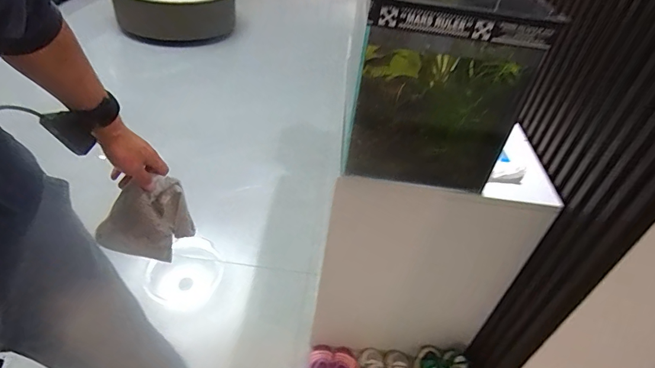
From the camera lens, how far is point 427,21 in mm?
642

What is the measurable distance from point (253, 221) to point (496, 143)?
1.204 metres

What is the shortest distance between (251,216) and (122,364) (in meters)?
1.150

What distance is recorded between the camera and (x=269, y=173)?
1.975 meters

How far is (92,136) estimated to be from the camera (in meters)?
0.605

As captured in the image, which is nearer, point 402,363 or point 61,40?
point 61,40

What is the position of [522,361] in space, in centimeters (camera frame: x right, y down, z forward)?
(49.5, 45.2, 102.5)

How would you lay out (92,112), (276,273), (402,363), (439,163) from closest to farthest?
(92,112), (439,163), (402,363), (276,273)

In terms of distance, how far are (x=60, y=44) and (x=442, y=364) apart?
117.8cm

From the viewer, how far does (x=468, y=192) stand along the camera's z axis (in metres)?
0.859

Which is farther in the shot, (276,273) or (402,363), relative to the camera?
(276,273)

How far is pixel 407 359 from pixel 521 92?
2.947 ft

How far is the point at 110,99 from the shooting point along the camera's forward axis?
0.599 metres

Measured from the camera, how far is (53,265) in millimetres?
523

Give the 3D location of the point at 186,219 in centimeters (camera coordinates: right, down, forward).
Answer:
(-27.5, 6.9, 78.3)

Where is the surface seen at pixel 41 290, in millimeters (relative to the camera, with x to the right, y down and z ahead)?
(-361, 135, 508)

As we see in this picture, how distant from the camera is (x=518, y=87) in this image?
0.707 metres

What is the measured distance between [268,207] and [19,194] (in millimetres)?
1367

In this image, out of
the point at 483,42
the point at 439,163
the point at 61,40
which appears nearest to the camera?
the point at 61,40

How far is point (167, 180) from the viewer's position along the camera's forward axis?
730 mm

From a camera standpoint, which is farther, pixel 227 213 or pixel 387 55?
pixel 227 213

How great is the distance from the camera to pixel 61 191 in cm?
55.0

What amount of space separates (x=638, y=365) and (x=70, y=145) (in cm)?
117.5
